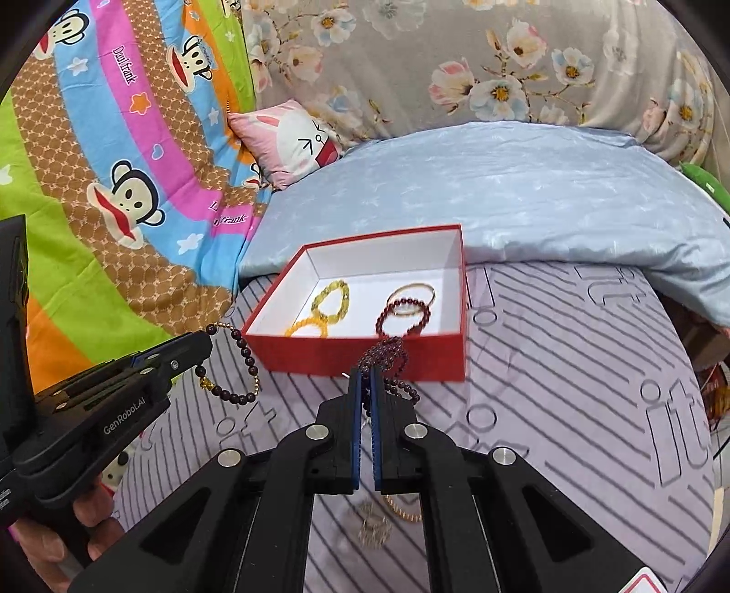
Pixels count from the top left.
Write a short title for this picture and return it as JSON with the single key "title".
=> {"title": "Sorting Beaded Bracelets on a Bed"}
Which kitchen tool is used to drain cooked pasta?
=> A colander
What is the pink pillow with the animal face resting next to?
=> The pink pillow is next to the light blue bedding at the back of the bed.
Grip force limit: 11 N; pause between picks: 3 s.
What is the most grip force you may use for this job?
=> The grip force limit is 11 N.
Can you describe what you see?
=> Two black grippers hold beaded jewellery near an open box with bracelets inside, on a bed with patterned sheets and colourful fabrics around it.
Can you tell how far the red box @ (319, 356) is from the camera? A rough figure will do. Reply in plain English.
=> 27 cm.
